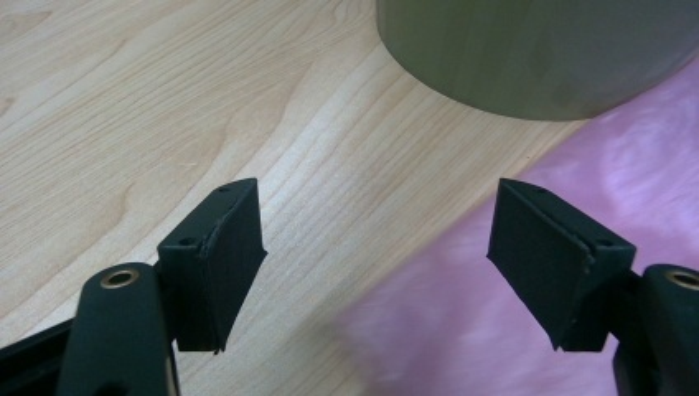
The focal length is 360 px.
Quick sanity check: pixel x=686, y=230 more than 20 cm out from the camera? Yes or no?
No
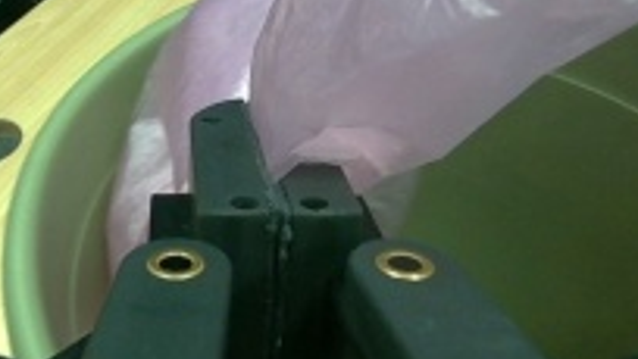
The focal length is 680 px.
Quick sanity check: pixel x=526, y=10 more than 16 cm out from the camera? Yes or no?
No
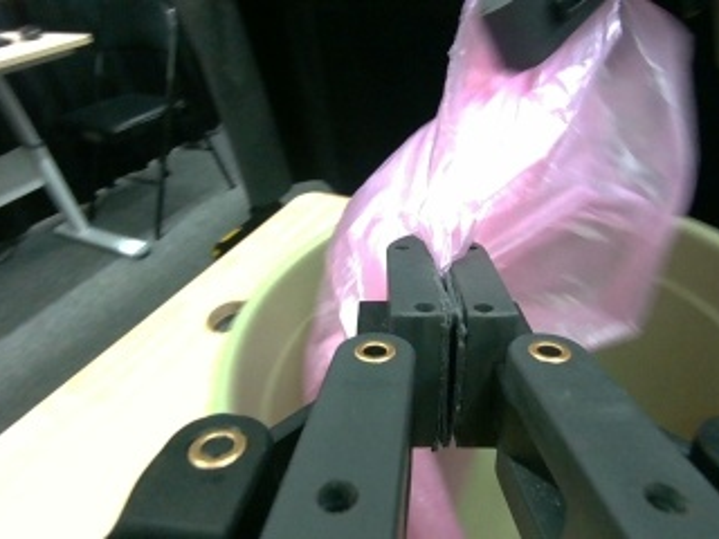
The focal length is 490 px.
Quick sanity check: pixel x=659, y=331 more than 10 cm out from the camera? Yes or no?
Yes
